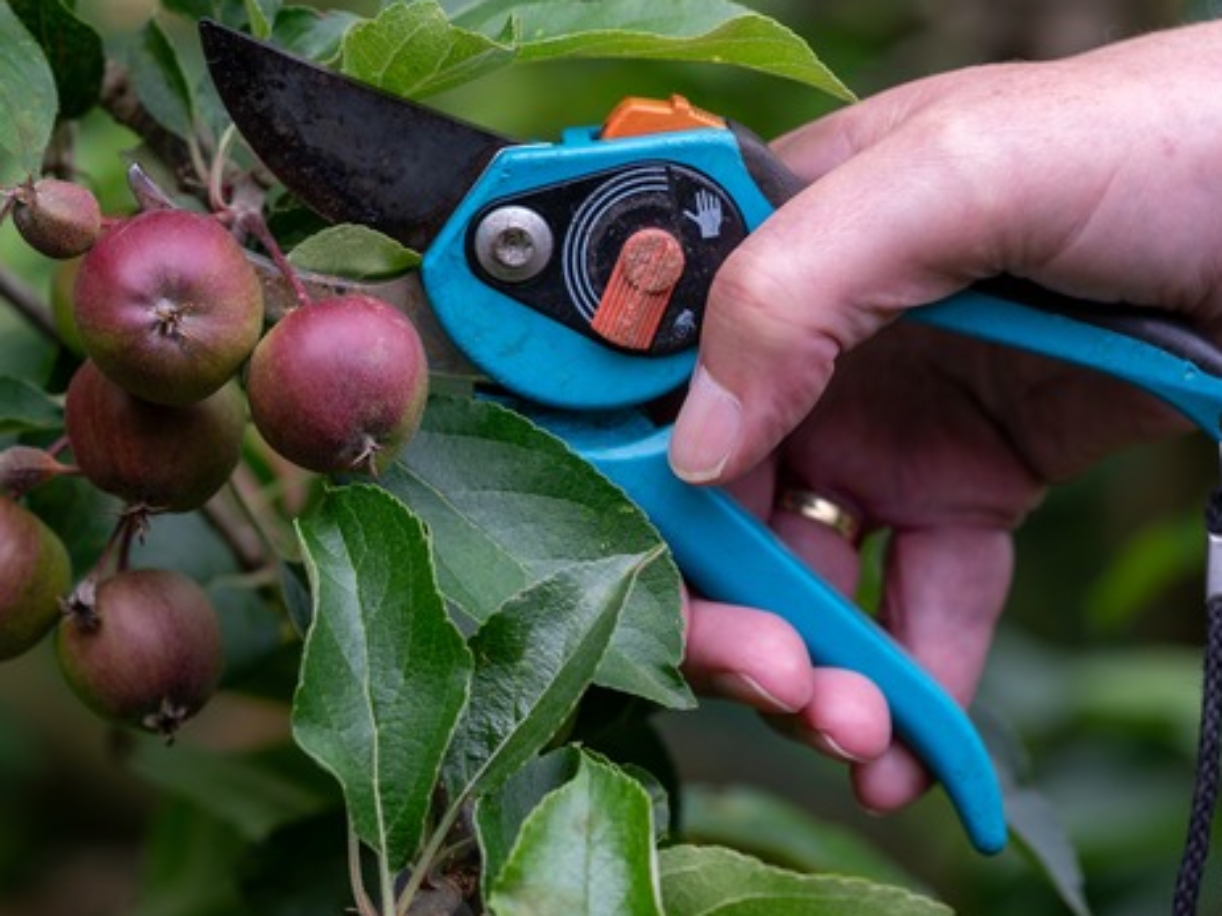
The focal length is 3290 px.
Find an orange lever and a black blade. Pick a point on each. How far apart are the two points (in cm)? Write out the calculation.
Orange lever: at (655, 117), depth ≈ 48.6 cm
Black blade: at (347, 138), depth ≈ 47.6 cm
Offset in the image plane ≈ 4.6 cm
Depth offset = 48.6 - 47.6 = 1.0 cm
Total distance = √(offset in the image plane² + depth offset²) = √(4.6² + 1.0²) = 4.7 cm
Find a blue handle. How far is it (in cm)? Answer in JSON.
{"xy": [803, 603], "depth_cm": 50.4}
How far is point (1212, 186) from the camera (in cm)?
51.5
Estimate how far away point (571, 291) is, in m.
0.485
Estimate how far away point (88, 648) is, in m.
0.472
